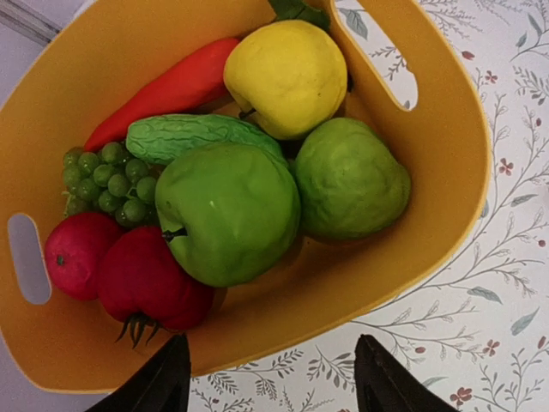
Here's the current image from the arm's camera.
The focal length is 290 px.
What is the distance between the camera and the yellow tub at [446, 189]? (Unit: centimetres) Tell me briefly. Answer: Roughly 10.5 cm.
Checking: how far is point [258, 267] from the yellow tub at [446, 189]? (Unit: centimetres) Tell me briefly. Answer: Just about 9.1 cm.
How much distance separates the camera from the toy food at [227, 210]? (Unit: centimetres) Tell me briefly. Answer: Estimated at 12.2 cm.
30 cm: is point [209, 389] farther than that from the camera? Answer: No.
